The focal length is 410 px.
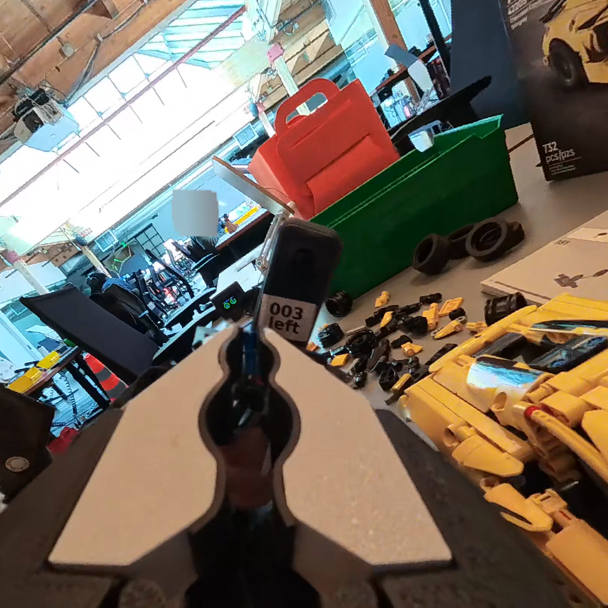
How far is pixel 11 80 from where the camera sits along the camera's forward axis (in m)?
4.23

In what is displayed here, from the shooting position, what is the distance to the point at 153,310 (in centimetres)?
433.6

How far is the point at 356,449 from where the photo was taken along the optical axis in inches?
3.24

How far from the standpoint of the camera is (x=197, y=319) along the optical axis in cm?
100.4

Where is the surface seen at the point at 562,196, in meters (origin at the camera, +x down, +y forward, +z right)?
(-0.106, 0.514, 0.276)

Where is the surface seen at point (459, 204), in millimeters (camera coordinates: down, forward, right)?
(-111, 563, 186)

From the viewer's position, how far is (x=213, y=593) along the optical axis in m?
0.20

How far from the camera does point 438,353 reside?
0.34 metres

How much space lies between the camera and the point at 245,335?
0.445ft

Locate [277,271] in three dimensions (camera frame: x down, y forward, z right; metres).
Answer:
(-0.018, 0.287, -0.021)

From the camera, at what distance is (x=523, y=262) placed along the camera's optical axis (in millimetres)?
402

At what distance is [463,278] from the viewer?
458 mm
